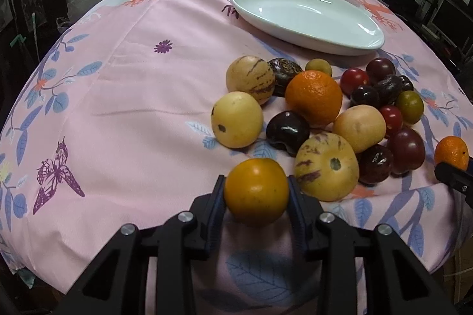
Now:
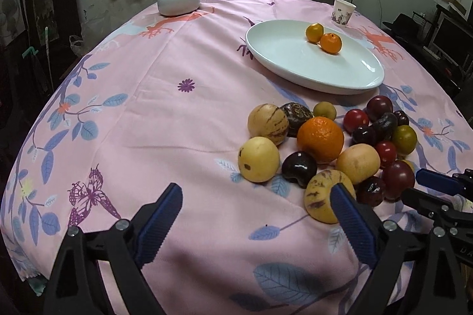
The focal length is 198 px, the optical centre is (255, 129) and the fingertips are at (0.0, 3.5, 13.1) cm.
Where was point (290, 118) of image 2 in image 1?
[277, 73]
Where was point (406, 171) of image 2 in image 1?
[415, 140]
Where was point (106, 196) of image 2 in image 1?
[70, 171]
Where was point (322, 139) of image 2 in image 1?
[315, 95]
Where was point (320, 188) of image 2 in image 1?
[313, 155]
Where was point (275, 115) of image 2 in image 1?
[258, 67]
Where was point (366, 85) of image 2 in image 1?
[366, 45]
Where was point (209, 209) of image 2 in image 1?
[176, 184]
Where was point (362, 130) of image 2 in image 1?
[364, 91]
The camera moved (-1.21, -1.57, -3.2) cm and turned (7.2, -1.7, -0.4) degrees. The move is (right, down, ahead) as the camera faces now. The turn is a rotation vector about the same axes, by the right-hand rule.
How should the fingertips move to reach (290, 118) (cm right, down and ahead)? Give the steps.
In image 1: (277, 73)
Lens distortion: small
With the camera's turn undone = (277, 73) rotated by (-7.2, 1.7, 0.4) degrees = (283, 99)
Disparity in y = 99 - 118 = -19 px
Pixels from centre = 99 - 129 = -30 px
Depth = (focal length * move down - pixels from centre * move ahead) / disparity = (198 * (-1.57) - (-30) * (-3.2)) / (-19) = (-310.86 - 96) / (-19) = -406.86 / (-19) = 21.4 cm
Right of the camera = (x - centre x) * depth / focal length = (290 - 255) * 21.4 / 198 = 3.8 cm
Down from the camera = (y - centre y) * depth / focal length = (118 - 129) * 21.4 / 198 = -1.2 cm
Offset = (right, down, depth) - fingertips = (3.8, -1.2, 21.4) - (0.0, 3.5, 13.1) = (3.8, -4.7, 8.3) cm
Between the fingers? no
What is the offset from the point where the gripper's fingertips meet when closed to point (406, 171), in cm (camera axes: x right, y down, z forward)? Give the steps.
In image 1: (415, 140)
Lens distortion: significant, but it mostly cancels in the depth
With the camera's turn undone = (415, 140) rotated by (-7.2, 1.7, 0.4) degrees = (427, 167)
Disparity in x = 427 - 406 = 21 px
Pixels from centre = 427 - 255 = 172 px
Depth = (focal length * move right - pixels from centre * move ahead) / disparity = (198 * (-1.21) - 172 * (-3.2)) / 21 = (-239.58 - (-550.4)) / 21 = 310.82 / 21 = 14.8 cm
Right of the camera: about 14.6 cm
Down from the camera: about 4.1 cm
Offset = (right, down, depth) - fingertips = (14.6, 4.1, 14.8) - (0.0, 3.5, 13.1) = (14.6, 0.6, 1.7) cm
Between the fingers? no
